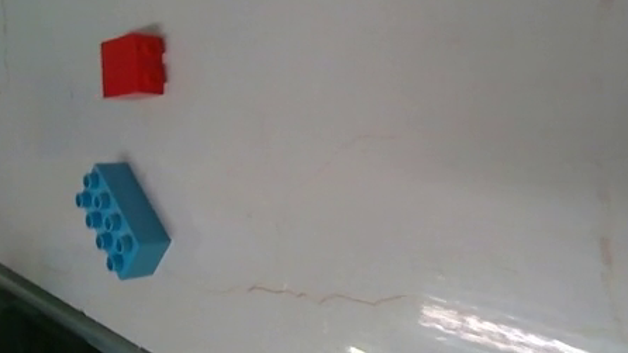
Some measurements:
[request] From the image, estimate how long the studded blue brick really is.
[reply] 2.7 inches
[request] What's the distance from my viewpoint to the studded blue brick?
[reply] 11.8 inches
